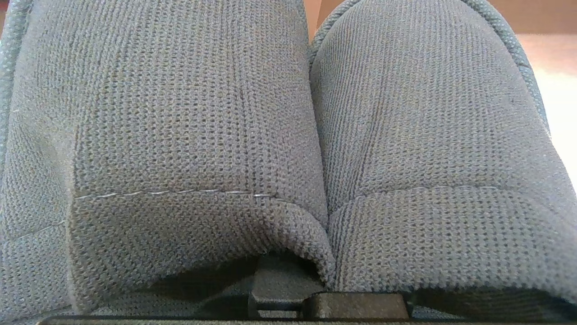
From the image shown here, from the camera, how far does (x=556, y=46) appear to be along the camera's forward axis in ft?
2.606
